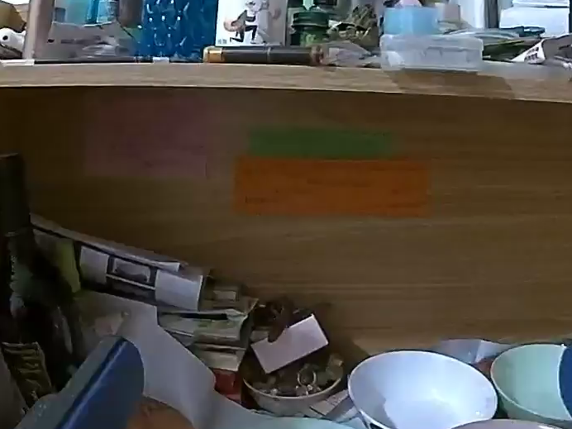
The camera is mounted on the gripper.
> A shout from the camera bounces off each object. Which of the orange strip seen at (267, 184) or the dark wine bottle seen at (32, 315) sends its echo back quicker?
the dark wine bottle
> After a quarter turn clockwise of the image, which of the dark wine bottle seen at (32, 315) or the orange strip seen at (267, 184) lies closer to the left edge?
the dark wine bottle
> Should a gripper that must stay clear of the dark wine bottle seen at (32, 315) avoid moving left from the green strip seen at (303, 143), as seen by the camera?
yes
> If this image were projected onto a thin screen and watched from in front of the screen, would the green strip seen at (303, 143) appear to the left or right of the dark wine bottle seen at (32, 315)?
right
